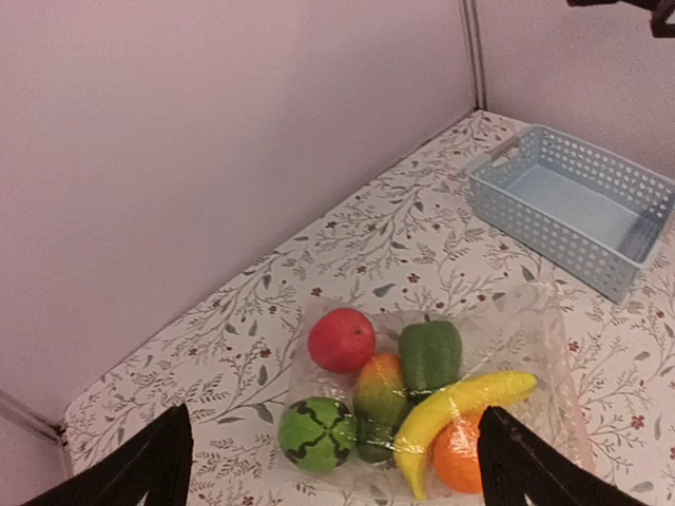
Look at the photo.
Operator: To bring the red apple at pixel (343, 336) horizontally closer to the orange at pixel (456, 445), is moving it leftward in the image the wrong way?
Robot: yes
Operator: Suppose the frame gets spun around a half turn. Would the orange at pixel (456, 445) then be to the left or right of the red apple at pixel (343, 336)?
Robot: left
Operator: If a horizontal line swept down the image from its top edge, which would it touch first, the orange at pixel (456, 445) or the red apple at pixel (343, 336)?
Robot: the red apple
